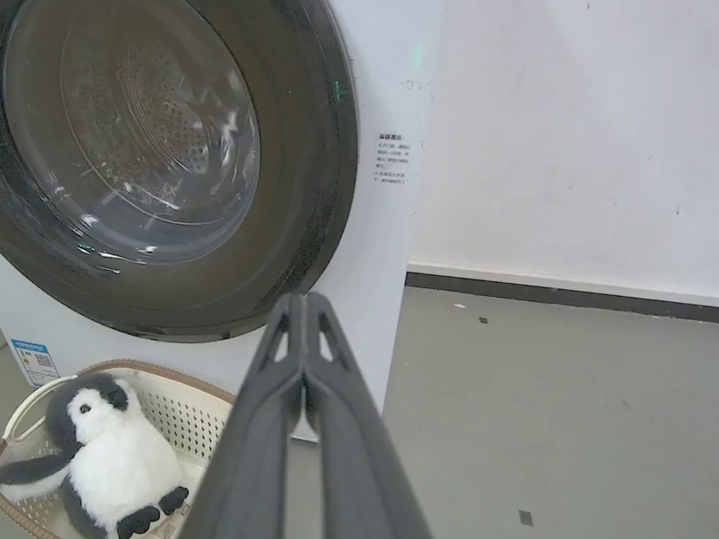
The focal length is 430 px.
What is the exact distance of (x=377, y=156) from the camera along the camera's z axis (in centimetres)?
40.7

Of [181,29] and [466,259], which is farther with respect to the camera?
[466,259]

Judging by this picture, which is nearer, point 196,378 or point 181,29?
point 181,29

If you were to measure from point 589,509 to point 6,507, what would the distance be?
750mm

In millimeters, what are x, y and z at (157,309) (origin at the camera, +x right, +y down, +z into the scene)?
(-248, 49, 494)

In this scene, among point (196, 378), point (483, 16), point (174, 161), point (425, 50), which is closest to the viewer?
point (425, 50)

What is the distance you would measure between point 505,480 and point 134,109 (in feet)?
2.359

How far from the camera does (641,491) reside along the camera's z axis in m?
0.668

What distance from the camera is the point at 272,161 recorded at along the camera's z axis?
393 millimetres

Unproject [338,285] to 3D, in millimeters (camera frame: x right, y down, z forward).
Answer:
(-25, 19, 488)

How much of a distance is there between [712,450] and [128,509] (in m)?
0.890

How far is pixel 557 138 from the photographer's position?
894mm

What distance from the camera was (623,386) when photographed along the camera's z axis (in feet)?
2.816

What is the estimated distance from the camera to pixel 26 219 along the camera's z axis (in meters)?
0.464

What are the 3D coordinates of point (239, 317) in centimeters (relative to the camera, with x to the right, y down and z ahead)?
(-13.9, 5.5, 47.7)

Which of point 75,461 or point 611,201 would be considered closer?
point 75,461

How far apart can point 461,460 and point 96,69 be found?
0.727m

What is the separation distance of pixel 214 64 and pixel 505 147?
2.184ft

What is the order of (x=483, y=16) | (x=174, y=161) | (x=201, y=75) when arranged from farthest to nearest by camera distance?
(x=483, y=16) → (x=174, y=161) → (x=201, y=75)

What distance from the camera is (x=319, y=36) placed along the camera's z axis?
1.043 feet

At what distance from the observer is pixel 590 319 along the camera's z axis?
3.400 feet

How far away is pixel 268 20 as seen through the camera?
32.6 centimetres

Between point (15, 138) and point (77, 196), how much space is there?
92 millimetres
